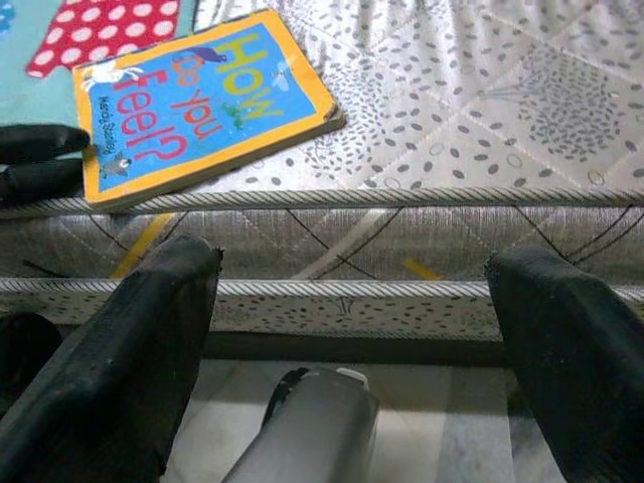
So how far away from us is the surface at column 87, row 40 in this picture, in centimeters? The camera is 38.8 cm from the surface at column 87, row 40.
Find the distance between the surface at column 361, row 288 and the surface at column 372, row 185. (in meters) Roughly 0.073 m.
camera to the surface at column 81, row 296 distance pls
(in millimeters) 328 mm from the camera.
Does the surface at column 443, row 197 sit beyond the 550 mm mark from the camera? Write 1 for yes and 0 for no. 0
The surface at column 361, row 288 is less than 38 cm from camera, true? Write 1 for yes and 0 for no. 1
